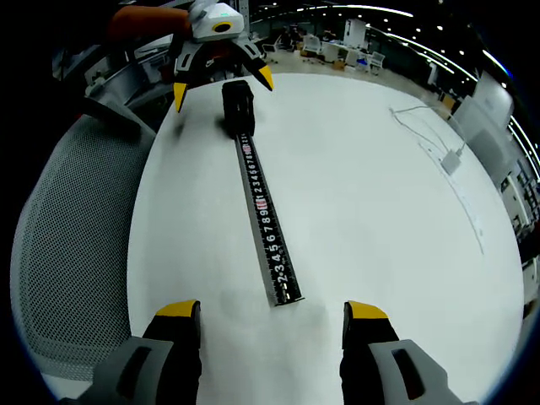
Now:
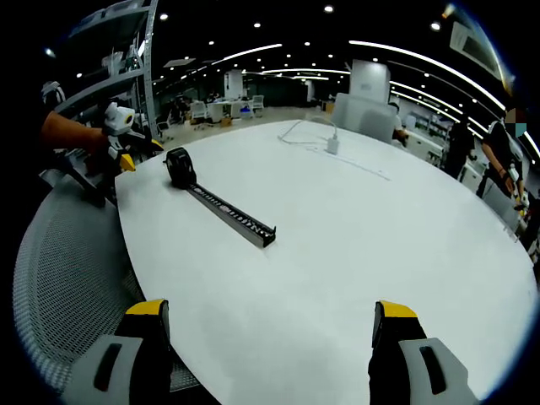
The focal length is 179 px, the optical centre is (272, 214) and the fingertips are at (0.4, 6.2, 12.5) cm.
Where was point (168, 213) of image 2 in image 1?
[200, 165]
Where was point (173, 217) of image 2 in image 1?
[202, 172]
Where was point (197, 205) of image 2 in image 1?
[235, 168]
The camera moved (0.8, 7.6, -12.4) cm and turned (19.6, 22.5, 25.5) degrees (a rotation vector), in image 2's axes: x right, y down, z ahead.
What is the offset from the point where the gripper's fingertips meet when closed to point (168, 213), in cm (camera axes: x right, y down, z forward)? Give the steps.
Same point in image 1: (200, 165)
Lens distortion: large, but it has little effect on this depth
With the camera's turn undone = (200, 165) rotated by (-19.6, -22.5, -25.5) degrees = (94, 287)
Disparity in x = 94 - 168 = -74 px
Pixels from centre = 94 - 272 = -178 px
Depth = (focal length × move right - pixels from centre × move ahead) / disparity = (179 × 0.8 - (-178) × (-12.4)) / (-74) = (143.2 - 2207.2) / (-74) = -2064 / (-74) = 27.9 cm
Right of the camera ≈ -18.4 cm
Down from the camera ≈ -0.1 cm
Offset = (right, down, depth) - fingertips = (-18.4, -0.1, 27.9) - (0.4, 6.2, 12.5) = (-18.8, -6.3, 15.4) cm
If I closed now, would that point be between the fingertips? no
